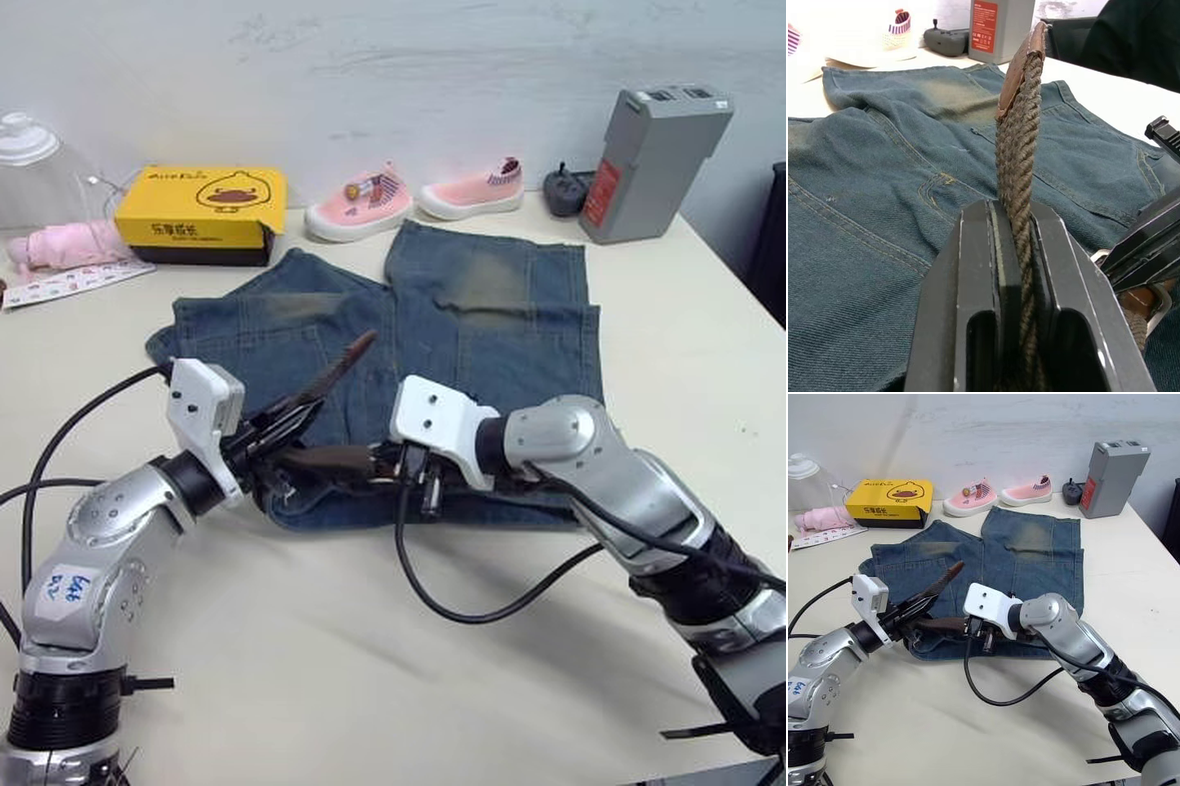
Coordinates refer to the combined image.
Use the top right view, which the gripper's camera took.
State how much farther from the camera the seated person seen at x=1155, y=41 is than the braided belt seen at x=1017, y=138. about 714 millimetres
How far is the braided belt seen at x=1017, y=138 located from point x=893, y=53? about 542 millimetres
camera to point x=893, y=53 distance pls about 546 millimetres
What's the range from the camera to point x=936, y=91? about 452 millimetres
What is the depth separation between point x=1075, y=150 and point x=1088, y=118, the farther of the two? about 76 millimetres
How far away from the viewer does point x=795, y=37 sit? about 443 millimetres
